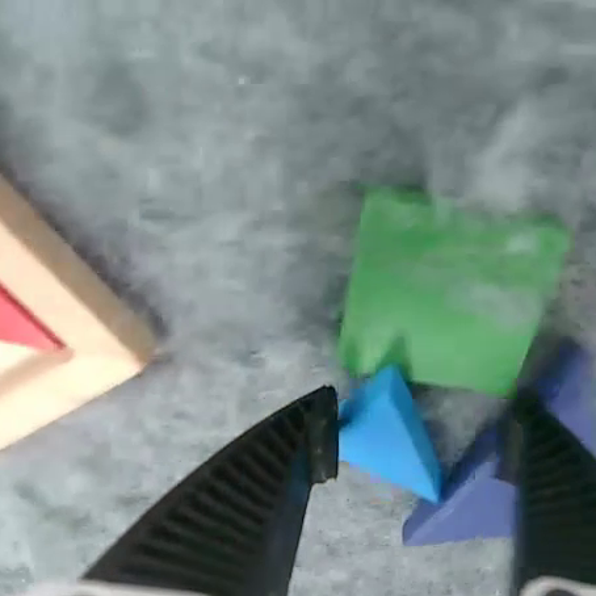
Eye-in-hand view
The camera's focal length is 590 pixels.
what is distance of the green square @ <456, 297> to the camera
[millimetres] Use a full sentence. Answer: From where the picture was taken, the green square @ <456, 297> is about 113 millimetres away.
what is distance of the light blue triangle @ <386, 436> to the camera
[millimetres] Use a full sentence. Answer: From where the picture was taken, the light blue triangle @ <386, 436> is about 123 millimetres away.
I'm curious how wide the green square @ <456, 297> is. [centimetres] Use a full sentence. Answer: The span of the green square @ <456, 297> from edge to edge is 3.8 centimetres.
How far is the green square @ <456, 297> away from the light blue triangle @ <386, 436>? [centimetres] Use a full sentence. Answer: distance from the green square @ <456, 297> to the light blue triangle @ <386, 436> is roughly 3.3 centimetres
